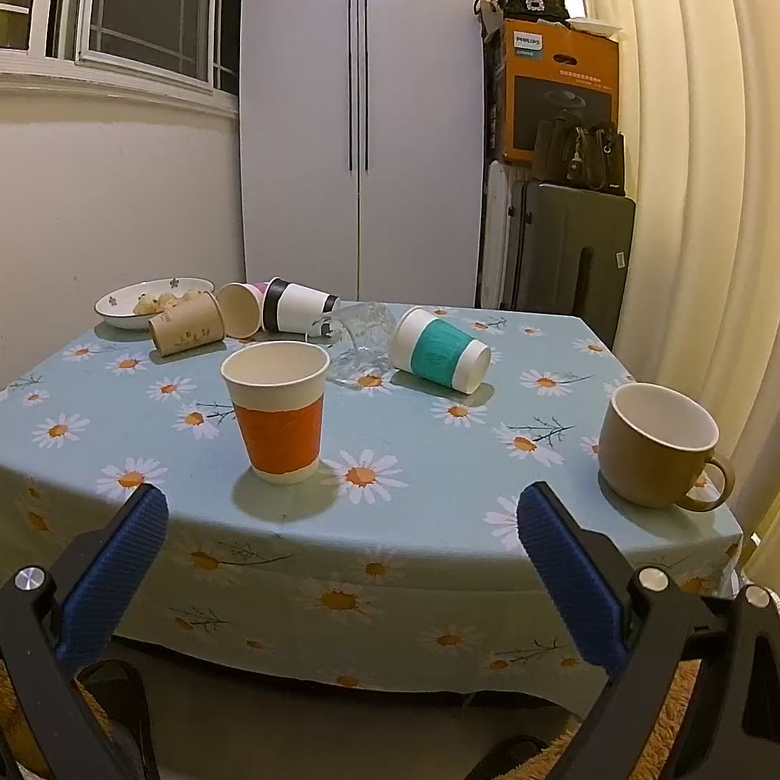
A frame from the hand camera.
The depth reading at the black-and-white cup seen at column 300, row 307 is 555mm.
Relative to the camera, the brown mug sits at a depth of 234mm.
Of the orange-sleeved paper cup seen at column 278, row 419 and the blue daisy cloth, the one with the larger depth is the blue daisy cloth.
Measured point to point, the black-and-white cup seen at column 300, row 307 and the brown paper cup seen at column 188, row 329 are 145mm apart.
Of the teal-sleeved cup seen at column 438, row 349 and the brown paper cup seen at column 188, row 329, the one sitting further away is the brown paper cup.
